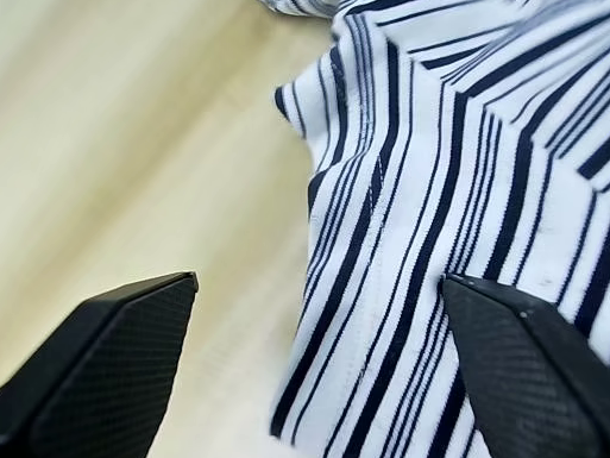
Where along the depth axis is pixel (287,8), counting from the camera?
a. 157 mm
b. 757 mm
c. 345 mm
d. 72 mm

a

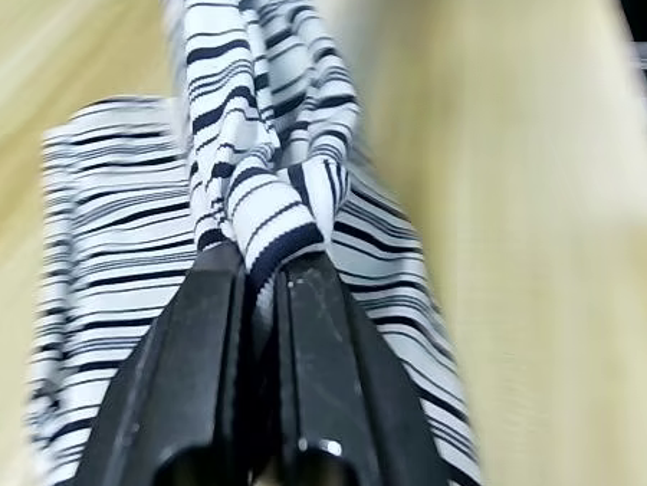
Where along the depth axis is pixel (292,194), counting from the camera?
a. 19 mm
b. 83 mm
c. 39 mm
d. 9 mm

b

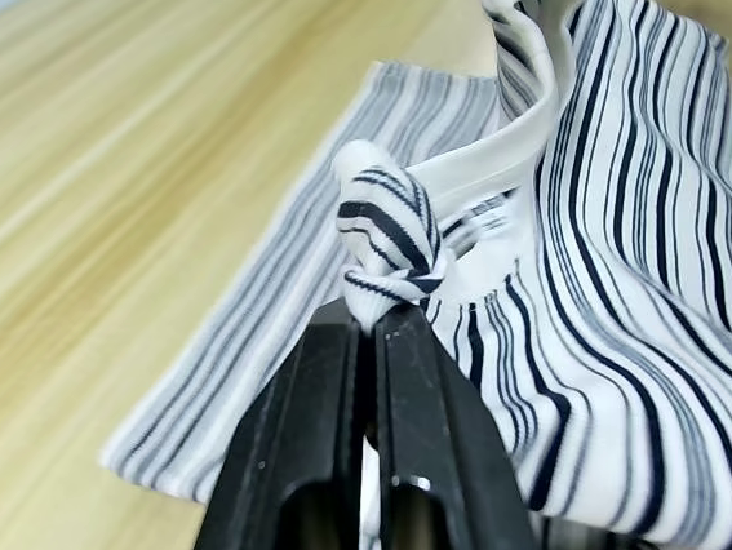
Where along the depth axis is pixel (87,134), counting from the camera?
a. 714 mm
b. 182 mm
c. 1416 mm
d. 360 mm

d

